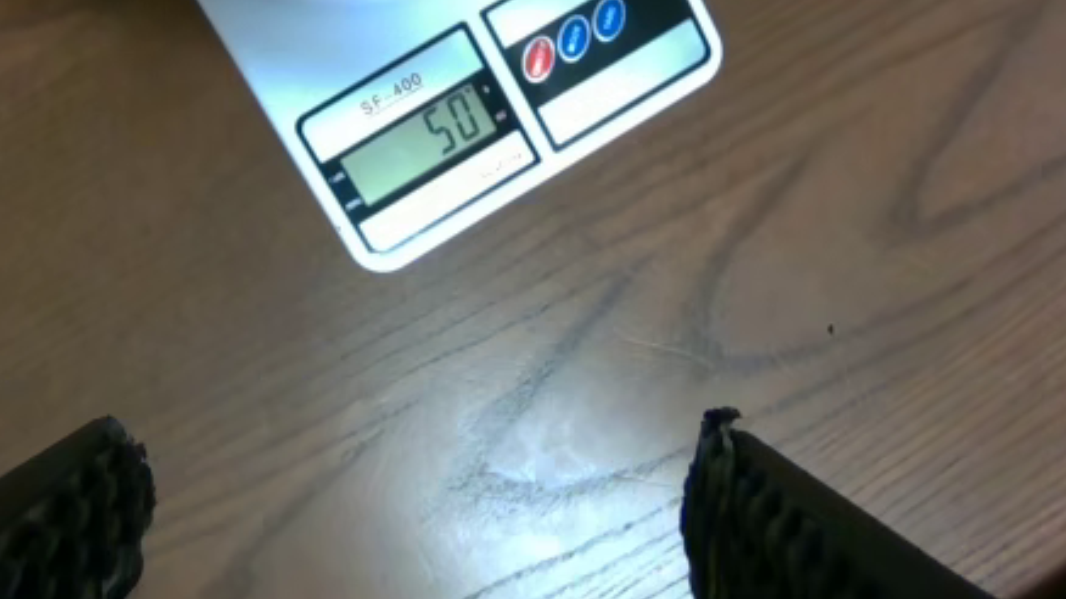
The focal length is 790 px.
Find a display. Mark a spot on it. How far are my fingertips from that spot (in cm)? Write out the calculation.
Where the fingertips would meet: pixel (416, 476), depth ~ 9.5 cm
Display: pixel (449, 125), depth ~ 27.2 cm
Forward = object depth - fingertip depth = 27.2 - 9.5 = 17.7 cm
Right of the fingertips ~ 0.9 cm
Down from the fingertips ~ -5.8 cm
Straight-line distance = sqrt(forward**2 + right**2 + down**2) = sqrt(17.7**2 + 0.9**2 + (-5.8)**2) = 18.6 cm
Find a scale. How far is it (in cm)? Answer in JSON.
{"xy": [453, 57], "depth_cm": 26.8}
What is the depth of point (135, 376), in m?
0.282
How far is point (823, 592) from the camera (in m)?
0.070
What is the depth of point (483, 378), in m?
0.291
